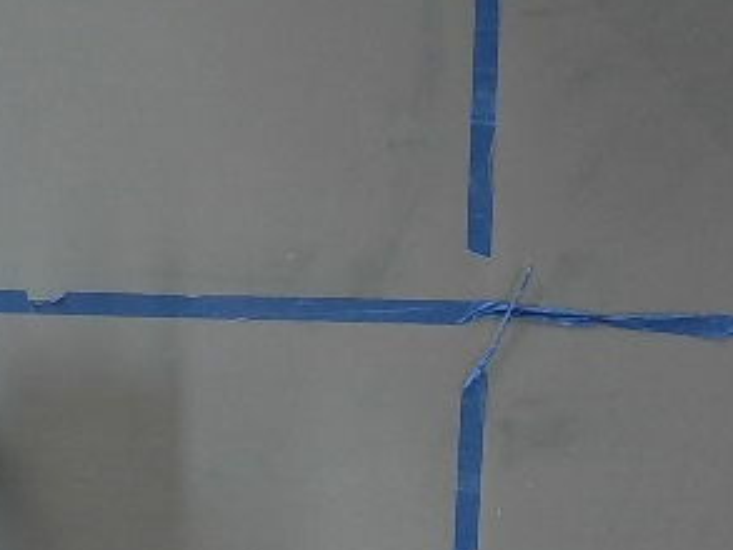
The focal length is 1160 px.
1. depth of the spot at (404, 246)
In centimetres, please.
47.6 centimetres
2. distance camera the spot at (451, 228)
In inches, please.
18.7 inches
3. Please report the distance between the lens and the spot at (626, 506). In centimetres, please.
48.0 centimetres
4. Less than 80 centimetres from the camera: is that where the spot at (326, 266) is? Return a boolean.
True
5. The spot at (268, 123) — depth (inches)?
18.7 inches
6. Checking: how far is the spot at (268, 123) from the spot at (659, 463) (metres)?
0.210 metres
